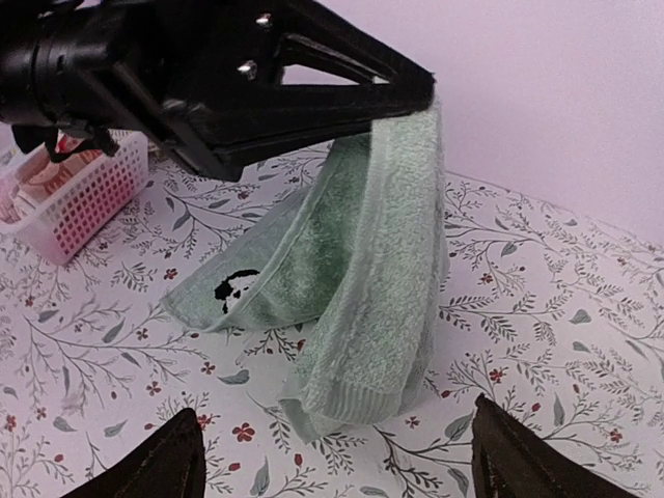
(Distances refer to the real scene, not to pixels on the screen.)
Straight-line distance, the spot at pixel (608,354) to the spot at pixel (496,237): 7.6 inches.
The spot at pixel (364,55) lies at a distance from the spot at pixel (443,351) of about 10.2 inches.
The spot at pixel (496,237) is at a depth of 15.6 inches.
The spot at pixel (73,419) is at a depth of 9.3 inches.
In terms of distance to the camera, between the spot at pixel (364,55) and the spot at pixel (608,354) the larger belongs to the spot at pixel (608,354).
